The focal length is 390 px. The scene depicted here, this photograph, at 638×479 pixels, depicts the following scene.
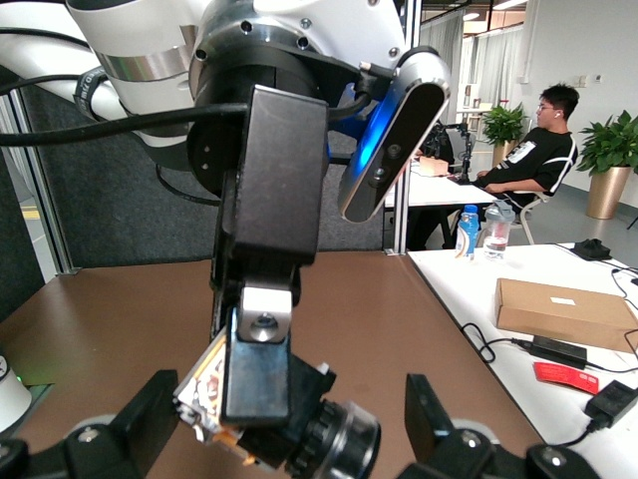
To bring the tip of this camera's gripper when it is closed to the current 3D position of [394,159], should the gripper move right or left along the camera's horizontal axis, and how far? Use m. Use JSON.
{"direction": "right", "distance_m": 0.054}

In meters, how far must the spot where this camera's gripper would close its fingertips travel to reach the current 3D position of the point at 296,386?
0.007

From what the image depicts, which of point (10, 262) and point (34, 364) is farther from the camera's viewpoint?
point (10, 262)

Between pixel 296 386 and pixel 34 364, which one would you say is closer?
pixel 296 386

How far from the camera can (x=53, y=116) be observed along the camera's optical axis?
1.192 m

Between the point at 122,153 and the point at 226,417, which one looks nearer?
the point at 226,417

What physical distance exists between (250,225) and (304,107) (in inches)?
2.24

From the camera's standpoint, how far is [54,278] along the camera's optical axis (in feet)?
4.139

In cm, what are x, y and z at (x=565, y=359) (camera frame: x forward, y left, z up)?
(85.6, -54.7, -26.6)

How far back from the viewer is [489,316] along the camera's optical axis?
1.026 meters

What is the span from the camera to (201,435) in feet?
0.498

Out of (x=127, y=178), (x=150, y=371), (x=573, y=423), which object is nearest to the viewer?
(x=573, y=423)

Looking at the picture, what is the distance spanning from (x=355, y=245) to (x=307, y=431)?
4.258 ft

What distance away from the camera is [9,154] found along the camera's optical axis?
46.41 inches

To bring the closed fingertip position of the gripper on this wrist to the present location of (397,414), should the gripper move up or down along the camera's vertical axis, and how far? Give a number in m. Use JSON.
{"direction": "down", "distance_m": 0.268}

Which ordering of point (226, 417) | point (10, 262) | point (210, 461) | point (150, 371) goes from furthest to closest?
point (10, 262) → point (150, 371) → point (210, 461) → point (226, 417)

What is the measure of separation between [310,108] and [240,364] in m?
0.108

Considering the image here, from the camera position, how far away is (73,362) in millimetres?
873

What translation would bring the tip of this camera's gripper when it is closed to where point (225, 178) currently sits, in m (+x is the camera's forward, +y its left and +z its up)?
(0.018, 0.034, 0.089)

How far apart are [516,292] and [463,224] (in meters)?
0.363

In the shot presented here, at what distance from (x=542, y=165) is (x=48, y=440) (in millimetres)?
3043

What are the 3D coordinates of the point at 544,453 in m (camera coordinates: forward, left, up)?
(0.096, -0.056, -0.053)

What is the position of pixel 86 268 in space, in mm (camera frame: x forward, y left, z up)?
(1323, 812, -96)

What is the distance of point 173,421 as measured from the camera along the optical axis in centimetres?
14.7

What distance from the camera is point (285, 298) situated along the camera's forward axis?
154 mm

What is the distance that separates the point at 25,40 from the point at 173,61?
0.561 ft

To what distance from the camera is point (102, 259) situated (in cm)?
136.8
